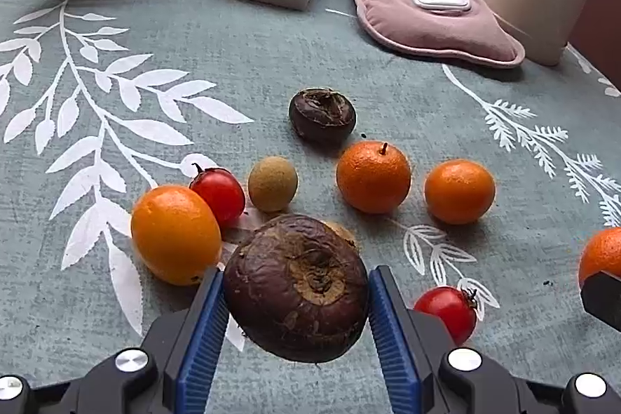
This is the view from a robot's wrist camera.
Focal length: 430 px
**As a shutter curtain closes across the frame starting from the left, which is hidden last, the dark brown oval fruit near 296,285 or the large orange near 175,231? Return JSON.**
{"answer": "the dark brown oval fruit"}

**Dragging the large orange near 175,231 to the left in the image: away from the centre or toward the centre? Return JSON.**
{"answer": "away from the centre"}

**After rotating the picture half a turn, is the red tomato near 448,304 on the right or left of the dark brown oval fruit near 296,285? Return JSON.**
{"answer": "left"}

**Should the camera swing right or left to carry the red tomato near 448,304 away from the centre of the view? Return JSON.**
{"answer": "left"}

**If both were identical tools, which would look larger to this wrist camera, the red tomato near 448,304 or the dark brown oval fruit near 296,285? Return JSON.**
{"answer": "the dark brown oval fruit"}

